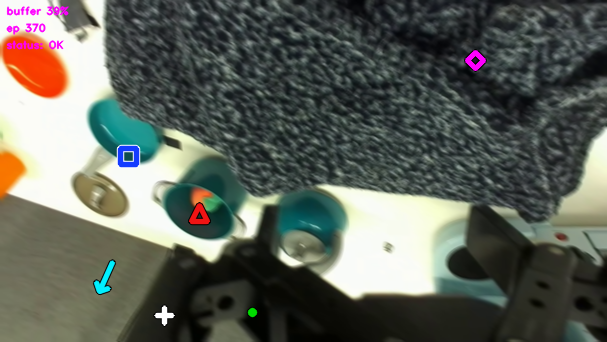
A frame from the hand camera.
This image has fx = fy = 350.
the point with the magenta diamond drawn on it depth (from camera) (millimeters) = 296
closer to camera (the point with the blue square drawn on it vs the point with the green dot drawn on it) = point with the green dot drawn on it
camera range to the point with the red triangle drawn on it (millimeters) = 577
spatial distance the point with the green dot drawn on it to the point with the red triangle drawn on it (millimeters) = 488
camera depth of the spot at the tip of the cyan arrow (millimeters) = 1060
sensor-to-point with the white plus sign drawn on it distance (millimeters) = 87
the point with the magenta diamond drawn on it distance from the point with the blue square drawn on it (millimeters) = 524
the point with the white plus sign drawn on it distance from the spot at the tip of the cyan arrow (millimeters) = 1185
